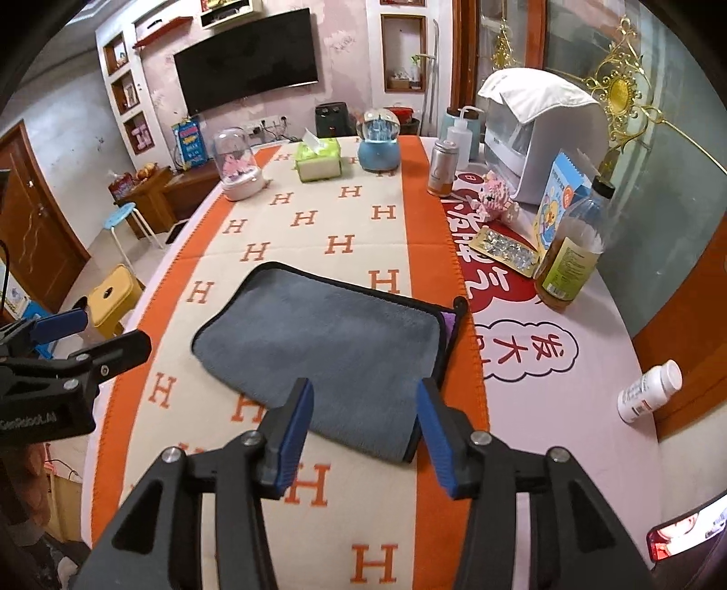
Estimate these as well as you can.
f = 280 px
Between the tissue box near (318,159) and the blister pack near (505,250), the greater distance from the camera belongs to the tissue box.
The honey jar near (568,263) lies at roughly 28.1 centimeters from the camera.
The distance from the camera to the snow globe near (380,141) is 54.1 centimeters.
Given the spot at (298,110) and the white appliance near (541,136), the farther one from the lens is the spot at (298,110).
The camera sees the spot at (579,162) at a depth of 27.4 centimeters.
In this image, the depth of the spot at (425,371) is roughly 28.9 centimeters.
